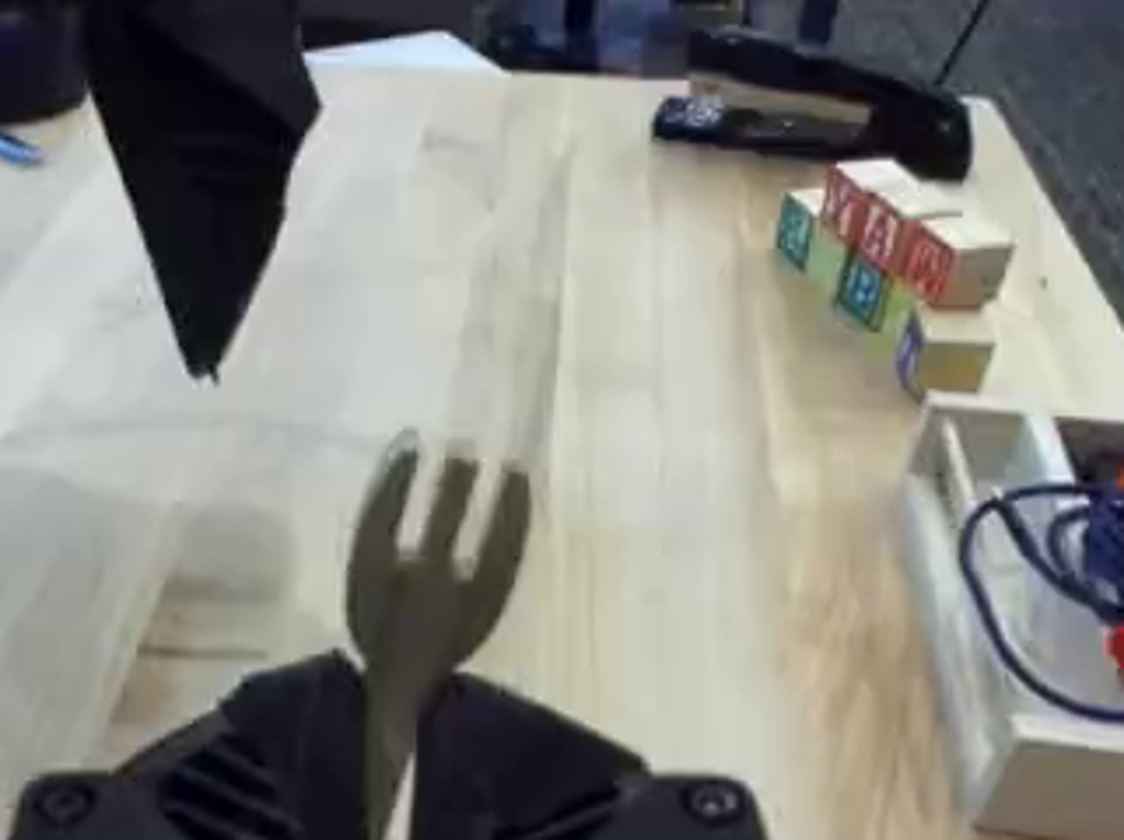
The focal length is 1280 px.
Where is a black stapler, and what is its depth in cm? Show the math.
Pixel: (786, 99)
Edges: (689, 82), (967, 122)
Size in the image = √((967 - 689)² + (122 - 82)²) = 281 px
Real size ≈ 15.9 cm
Distance from the camera = focal length × real size / size in the image = 1280 × 15.9 / 281 = 72.4 cm
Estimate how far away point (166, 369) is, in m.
0.58
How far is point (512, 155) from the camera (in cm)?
76.2
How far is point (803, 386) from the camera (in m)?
0.57
